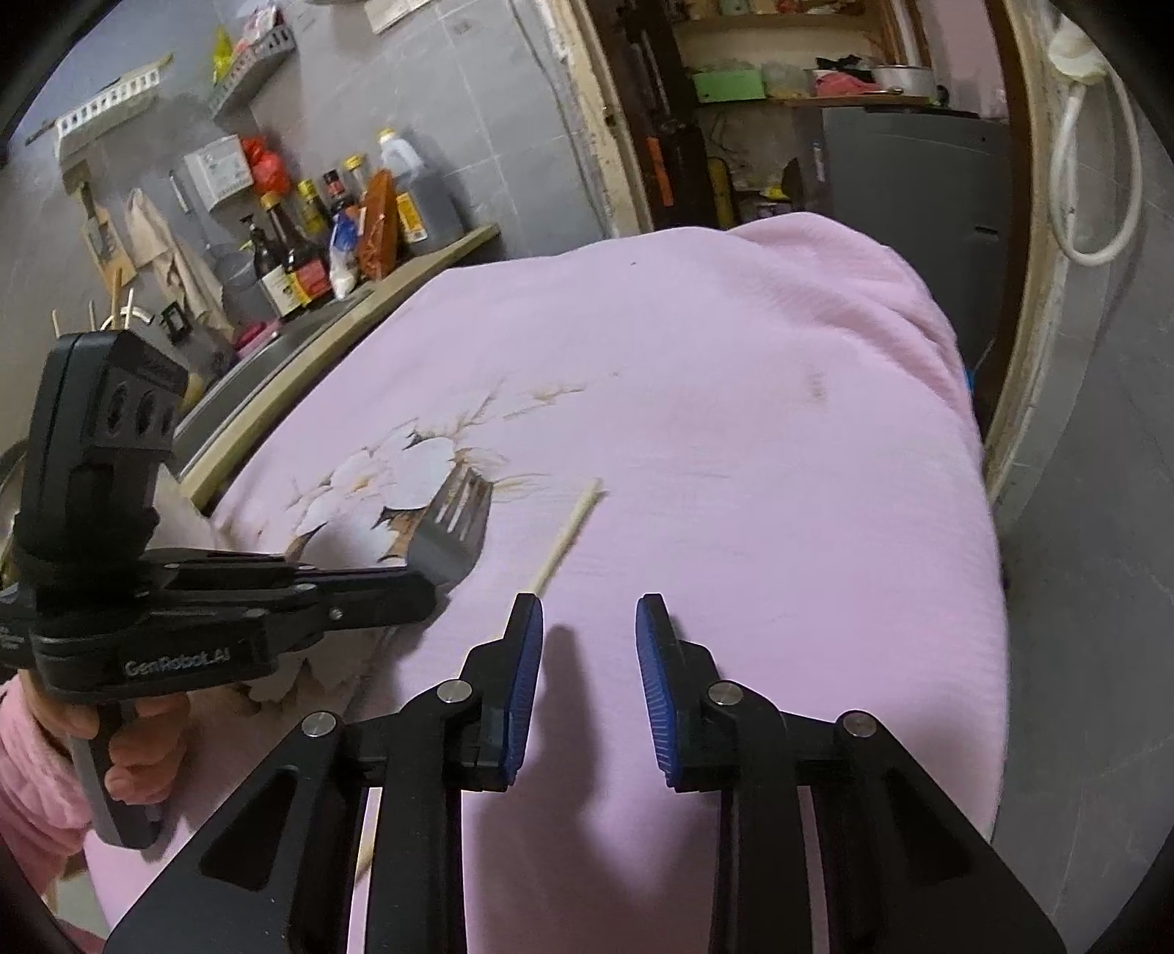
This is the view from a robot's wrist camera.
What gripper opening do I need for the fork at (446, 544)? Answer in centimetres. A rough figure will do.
3 centimetres

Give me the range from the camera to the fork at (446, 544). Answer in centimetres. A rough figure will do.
16 centimetres

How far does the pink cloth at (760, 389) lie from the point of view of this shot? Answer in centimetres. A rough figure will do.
19 centimetres

